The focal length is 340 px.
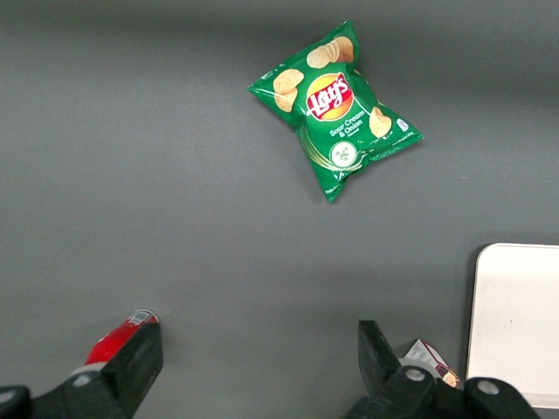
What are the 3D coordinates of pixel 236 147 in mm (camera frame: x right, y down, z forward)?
(-71, -104, 527)

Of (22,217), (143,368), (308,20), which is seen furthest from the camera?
(22,217)

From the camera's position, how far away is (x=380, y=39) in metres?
0.509

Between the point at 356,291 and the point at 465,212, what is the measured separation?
213 millimetres

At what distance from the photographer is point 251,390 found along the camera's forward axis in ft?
1.865

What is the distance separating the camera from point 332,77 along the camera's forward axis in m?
0.432

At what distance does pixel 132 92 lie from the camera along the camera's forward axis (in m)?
0.517

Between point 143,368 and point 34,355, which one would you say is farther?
point 34,355

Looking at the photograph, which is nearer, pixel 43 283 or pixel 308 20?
pixel 308 20

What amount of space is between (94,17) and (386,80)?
450 mm

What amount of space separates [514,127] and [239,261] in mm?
477

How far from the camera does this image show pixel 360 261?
0.545 metres

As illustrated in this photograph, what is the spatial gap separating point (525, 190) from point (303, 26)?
42.9cm

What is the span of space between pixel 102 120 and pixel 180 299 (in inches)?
12.17

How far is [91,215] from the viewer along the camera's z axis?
1.768 ft

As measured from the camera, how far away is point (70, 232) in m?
0.542

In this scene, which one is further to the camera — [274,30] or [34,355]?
[34,355]

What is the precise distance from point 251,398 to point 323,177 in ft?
1.278

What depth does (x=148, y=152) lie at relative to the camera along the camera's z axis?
528mm

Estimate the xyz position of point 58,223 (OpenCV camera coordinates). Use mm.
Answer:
(-358, 14, 540)

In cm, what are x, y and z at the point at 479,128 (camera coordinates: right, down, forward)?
(30.7, -13.2, 52.2)

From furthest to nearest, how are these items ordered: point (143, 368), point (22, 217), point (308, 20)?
1. point (22, 217)
2. point (308, 20)
3. point (143, 368)

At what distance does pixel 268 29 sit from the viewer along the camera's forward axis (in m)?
0.507
